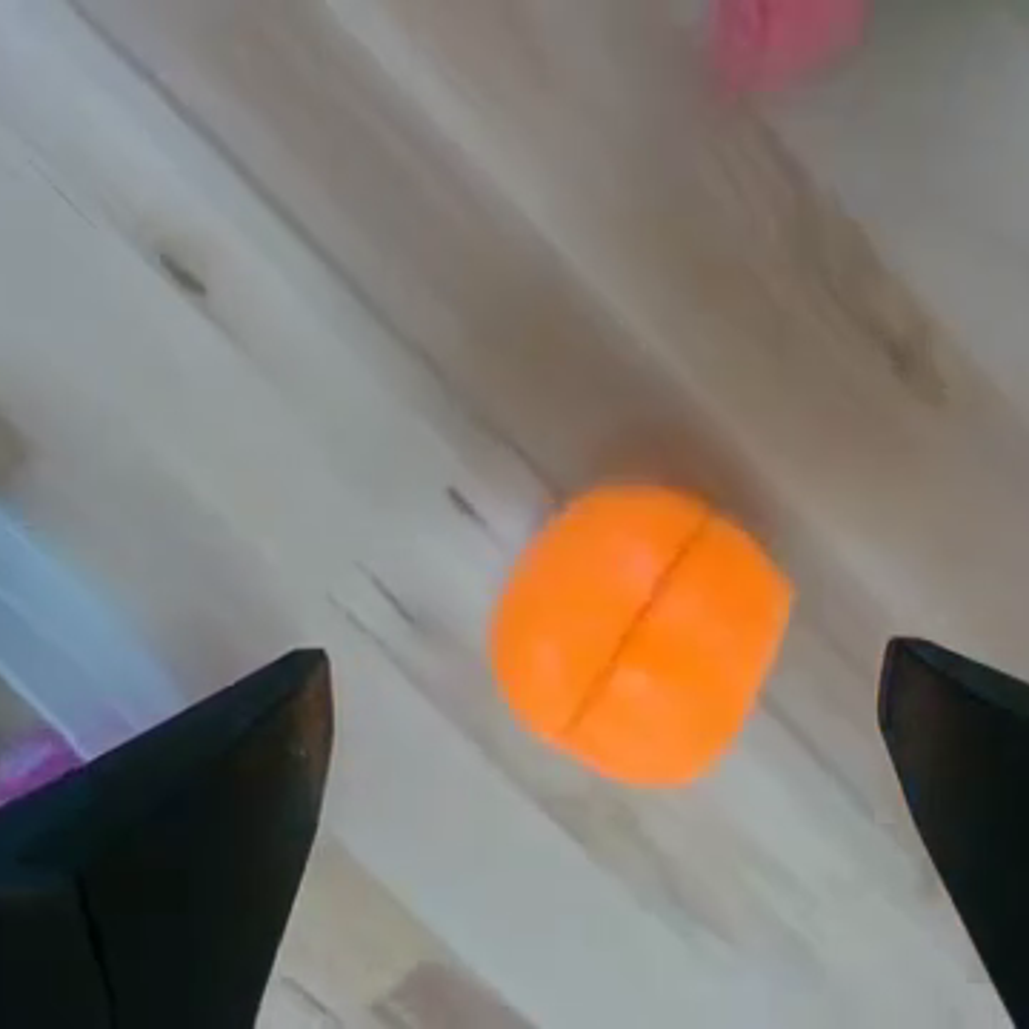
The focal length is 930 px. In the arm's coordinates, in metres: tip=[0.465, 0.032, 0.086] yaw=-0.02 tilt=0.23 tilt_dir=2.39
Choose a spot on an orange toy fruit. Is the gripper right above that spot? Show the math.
Orange toy fruit: at (641, 627)
Spot straight below the gripper: (626, 591)
Gap right in the image ~ 0.003 m
Gap up in the image ~ -0.006 m
Image right, in the arm's axes = (cos(yaw), sin(yaw)) = (cos(-0.02), sin(-0.02)) = (1.000, -0.020)
Image up, in the arm's axes = (-sin(yaw), cos(yaw)) = (0.020, 1.000)
Move = gap right * image right + gap up * image up = 0.003 * (1.000, -0.020) + (-0.006) * (0.020, 1.000) = (0.003, -0.006) m
New position = tip + move = (0.465, 0.032) + (0.003, -0.006) = (0.468, 0.026) m
Distance to move = sqrt(0.003**2 + (-0.006)**2) = 0.007 m
Lined up (within 0.02 m)? 0.007 < 0.02, so yes
